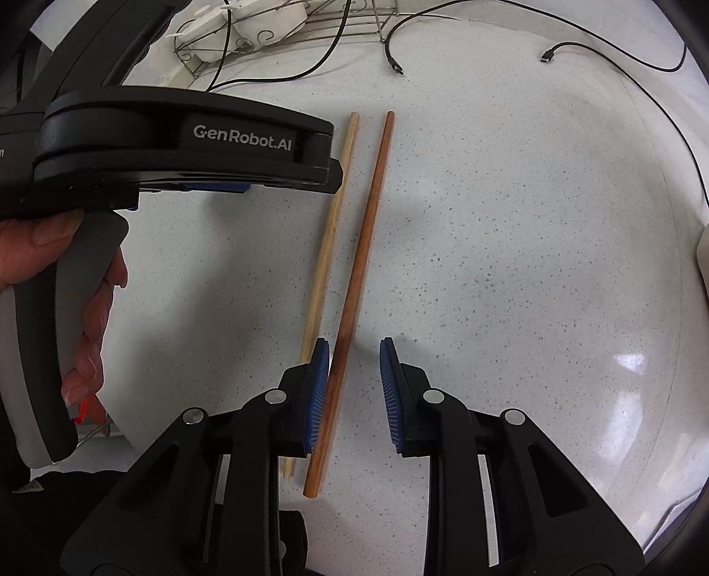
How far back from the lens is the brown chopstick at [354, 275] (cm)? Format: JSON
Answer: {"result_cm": 14.1}
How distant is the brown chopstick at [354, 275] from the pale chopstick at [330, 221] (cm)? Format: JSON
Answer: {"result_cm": 3.6}
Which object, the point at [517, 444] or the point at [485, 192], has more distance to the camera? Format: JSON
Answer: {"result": "point at [485, 192]"}
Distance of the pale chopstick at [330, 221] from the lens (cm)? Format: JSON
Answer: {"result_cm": 15.4}
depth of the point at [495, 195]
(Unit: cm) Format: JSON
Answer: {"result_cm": 13.6}
